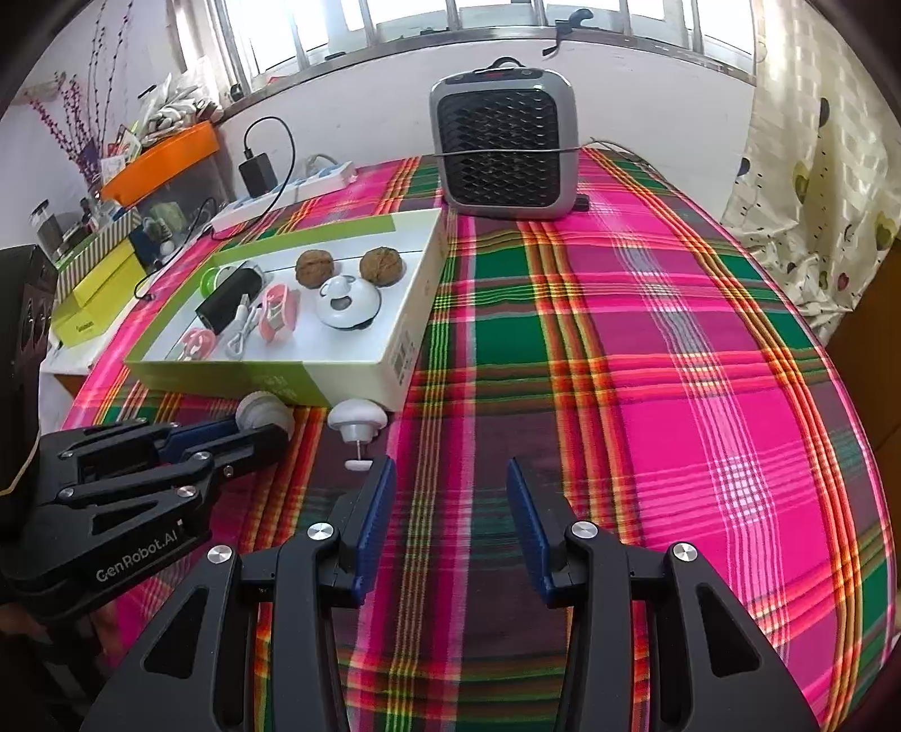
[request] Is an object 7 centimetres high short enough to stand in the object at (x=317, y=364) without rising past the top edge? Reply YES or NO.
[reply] NO
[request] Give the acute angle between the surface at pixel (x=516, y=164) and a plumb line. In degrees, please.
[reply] 6°
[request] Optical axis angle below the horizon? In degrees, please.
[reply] 48°
